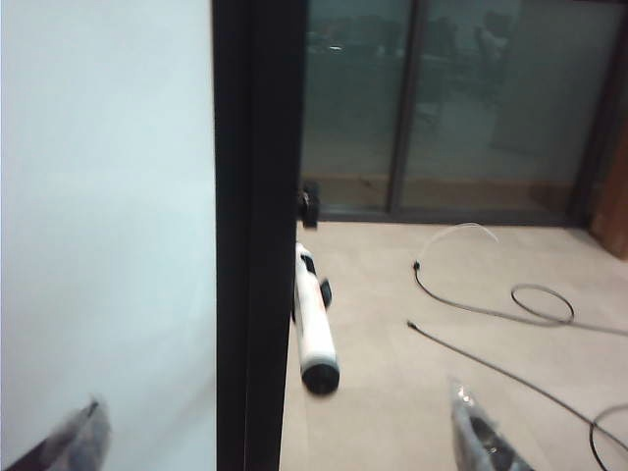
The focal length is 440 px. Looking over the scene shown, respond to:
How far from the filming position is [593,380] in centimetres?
142.5

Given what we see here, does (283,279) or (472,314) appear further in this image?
(472,314)

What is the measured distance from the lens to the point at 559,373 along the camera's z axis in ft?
4.747

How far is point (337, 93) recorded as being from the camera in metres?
2.126

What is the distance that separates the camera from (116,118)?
18.0cm

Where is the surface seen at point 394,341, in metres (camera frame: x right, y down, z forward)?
(0.257, 0.367, 1.520)

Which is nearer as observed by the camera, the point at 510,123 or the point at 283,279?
the point at 283,279

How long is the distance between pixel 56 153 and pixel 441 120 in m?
2.251

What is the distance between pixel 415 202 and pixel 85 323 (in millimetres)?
2313

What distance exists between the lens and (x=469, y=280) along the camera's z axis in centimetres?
196.6

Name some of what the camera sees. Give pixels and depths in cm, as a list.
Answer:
- pen (314, 329): 19.3 cm

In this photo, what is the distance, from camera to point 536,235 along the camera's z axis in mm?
2506

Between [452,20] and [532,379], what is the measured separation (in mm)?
1572

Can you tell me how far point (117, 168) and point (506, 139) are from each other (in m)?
2.443

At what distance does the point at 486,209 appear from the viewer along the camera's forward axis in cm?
250.0

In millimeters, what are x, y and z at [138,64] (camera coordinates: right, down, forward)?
(-70, -65, 173)

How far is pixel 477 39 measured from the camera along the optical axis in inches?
82.69

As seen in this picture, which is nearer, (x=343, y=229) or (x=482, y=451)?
(x=482, y=451)
